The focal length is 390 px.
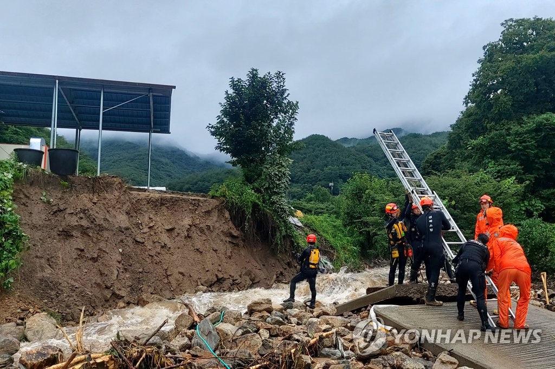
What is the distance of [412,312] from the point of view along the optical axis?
6.86 m

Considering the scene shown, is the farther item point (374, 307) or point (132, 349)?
point (374, 307)

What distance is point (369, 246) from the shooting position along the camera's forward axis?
70.2 ft

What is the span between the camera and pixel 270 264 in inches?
563

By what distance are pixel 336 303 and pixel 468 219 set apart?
8.09 m

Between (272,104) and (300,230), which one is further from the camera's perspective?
(300,230)

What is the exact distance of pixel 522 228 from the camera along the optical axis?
1316 cm

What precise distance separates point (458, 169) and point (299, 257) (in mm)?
14490

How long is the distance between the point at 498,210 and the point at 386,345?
3.33 metres

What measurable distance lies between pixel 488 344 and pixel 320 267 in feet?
32.4

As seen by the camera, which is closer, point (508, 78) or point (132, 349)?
point (132, 349)

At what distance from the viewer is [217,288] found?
1211 cm

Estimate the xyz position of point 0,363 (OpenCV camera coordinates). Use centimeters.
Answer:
(-357, 232, 497)

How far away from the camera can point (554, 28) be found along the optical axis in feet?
73.4

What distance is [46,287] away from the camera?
8.77 metres

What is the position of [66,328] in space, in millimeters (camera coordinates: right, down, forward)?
(-4527, 3086, 8273)

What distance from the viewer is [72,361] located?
14.5ft

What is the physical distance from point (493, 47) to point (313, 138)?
36198 millimetres

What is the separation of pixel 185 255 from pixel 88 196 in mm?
3289

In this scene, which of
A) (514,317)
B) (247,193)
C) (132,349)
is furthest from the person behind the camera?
(247,193)

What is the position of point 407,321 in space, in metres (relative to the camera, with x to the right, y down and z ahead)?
(2.18, 2.30, 6.48)

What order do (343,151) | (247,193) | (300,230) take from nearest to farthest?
(247,193) → (300,230) → (343,151)

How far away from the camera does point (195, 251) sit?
40.5ft
